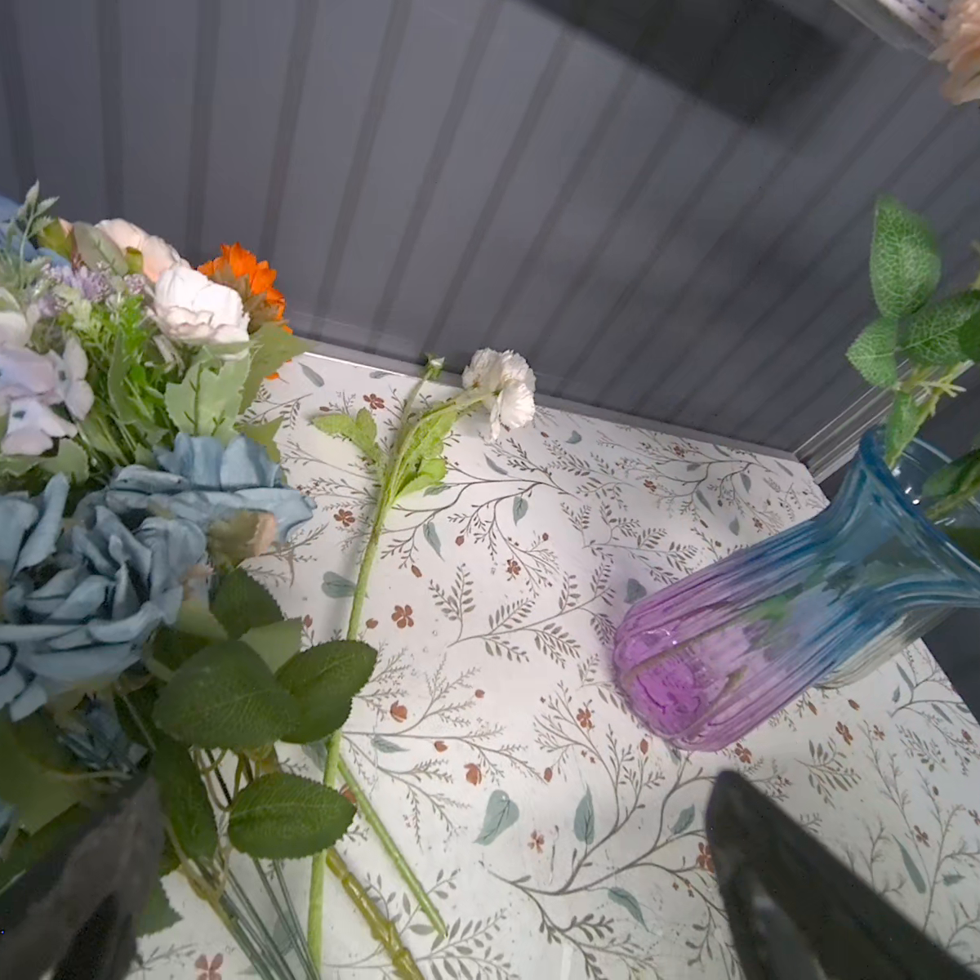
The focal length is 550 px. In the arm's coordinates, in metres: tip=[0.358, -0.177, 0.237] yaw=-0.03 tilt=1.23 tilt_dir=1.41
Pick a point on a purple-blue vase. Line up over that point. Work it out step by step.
Purple-blue vase: at (754, 627)
Where the gripper would land: (249, 946)
Error right in the image ≈ 0.246 m
Error up in the image ≈ 0.135 m
Image right, in the arm's axes = (cos(yaw), sin(yaw)) = (cos(-0.03), sin(-0.03)) = (1.000, -0.030)
Image up, in the arm's axes = (-sin(yaw), cos(yaw)) = (0.030, 1.000)
Move = error right · image right + error up · image up = 0.246 · (1.000, -0.030) + 0.135 · (0.030, 1.000) = (0.250, 0.128) m
Target = tip + move = (0.358, -0.177) + (0.250, 0.128) = (0.608, -0.049) m
Distance to move = √(0.250² + 0.128²) = 0.281 m
Lined up before moving (within 0.02 m)? 0.281 ≥ 0.02, so no
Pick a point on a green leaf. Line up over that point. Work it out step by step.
Green leaf: at (291, 818)
Where the gripper would land: (249, 946)
Error right in the image ≈ 0.000 m
Error up in the image ≈ 0.031 m
Image right, in the arm's axes = (cos(yaw), sin(yaw)) = (cos(-0.03), sin(-0.03)) = (1.000, -0.030)
Image up, in the arm's axes = (-sin(yaw), cos(yaw)) = (0.030, 1.000)
Move = error right · image right + error up · image up = 0.000 · (1.000, -0.030) + 0.031 · (0.030, 1.000) = (0.001, 0.031) m
Target = tip + move = (0.358, -0.177) + (0.001, 0.031) = (0.359, -0.146) m
Distance to move = √(0.001² + 0.031²) = 0.031 m
Lined up before moving (within 0.02 m)? 0.031 ≥ 0.02, so no
